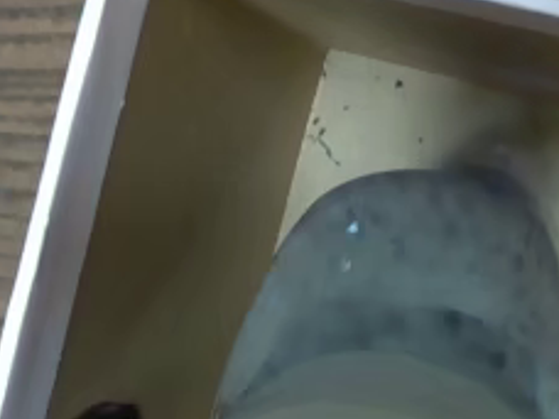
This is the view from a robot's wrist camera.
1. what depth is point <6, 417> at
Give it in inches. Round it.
It's roughly 4 inches from the lens.
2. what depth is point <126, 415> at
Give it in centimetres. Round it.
I'd estimate 10 centimetres.
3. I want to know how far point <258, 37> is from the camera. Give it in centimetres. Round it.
Somewhere near 16 centimetres.
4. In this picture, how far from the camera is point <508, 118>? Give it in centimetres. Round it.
Point <508, 118> sits about 19 centimetres away.
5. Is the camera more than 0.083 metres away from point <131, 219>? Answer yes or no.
yes
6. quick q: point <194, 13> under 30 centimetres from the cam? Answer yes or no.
yes
